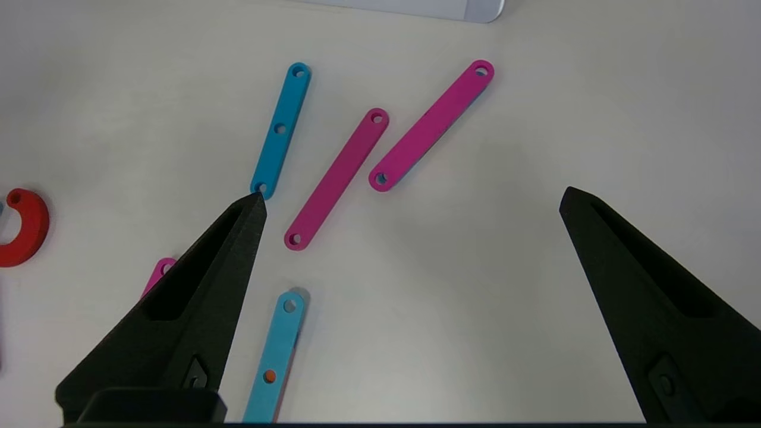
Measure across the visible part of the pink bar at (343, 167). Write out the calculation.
True span ≈ 12.7 cm
Opposite edges: (290, 249), (382, 110)
Apparent span = sqrt((382 - 290)^2 + (249 - 110)^2) = 167 px
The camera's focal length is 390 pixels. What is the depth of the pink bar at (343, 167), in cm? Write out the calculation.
Distance from the camera = focal length * true span / apparent span = 390 * 12.7 / 167 = 29.7 cm
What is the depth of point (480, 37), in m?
0.310
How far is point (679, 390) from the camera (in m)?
0.075
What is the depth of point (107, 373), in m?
0.068
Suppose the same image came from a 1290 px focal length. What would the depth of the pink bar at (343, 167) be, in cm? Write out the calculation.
Distance from the camera = focal length * true span / apparent span = 1290 * 12.7 / 167 = 98.1 cm
